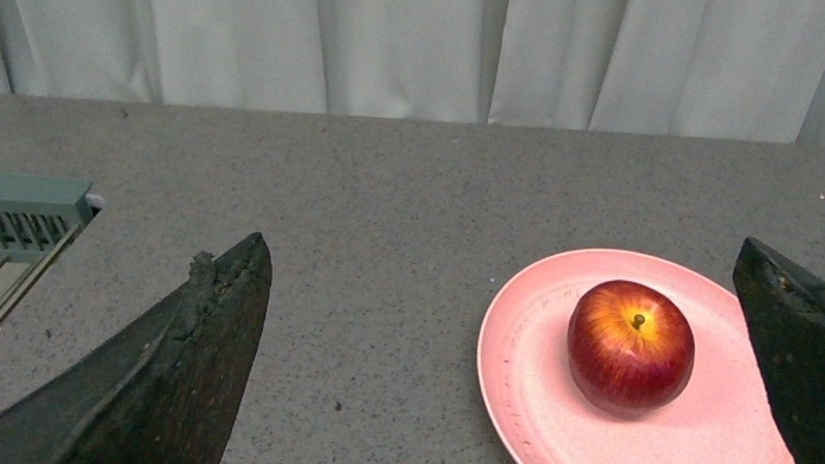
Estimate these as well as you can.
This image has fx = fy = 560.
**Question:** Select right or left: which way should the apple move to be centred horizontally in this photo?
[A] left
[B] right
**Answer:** [A] left

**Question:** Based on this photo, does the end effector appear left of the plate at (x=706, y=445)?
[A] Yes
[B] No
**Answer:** [A] Yes

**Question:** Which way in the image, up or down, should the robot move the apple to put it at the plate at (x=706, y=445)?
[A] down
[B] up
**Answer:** [A] down

